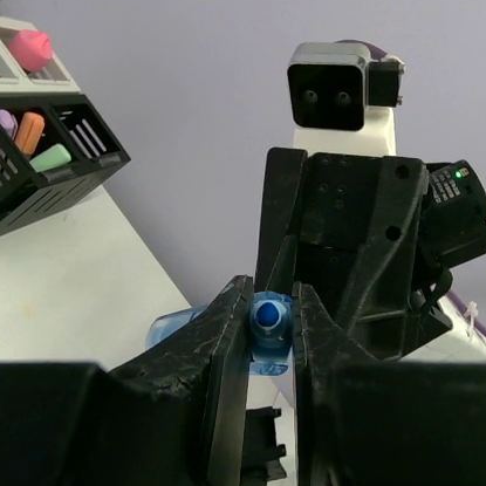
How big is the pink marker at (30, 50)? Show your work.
Physical size ≈ 4.7 cm
Edge pixels: (19, 62), (46, 34)
Size in pixels = √((46 − 19)² + (62 − 34)²) = 39 px
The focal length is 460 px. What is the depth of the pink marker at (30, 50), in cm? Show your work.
Distance = focal length × physical size / size in pixels = 460 × 4.7 / 39 = 55.4 cm
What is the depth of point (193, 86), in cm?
73.6
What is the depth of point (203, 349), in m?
0.088
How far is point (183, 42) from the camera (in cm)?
71.8
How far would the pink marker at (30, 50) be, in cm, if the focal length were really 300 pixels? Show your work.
Distance = focal length × physical size / size in pixels = 300 × 4.7 / 39 = 36.2 cm
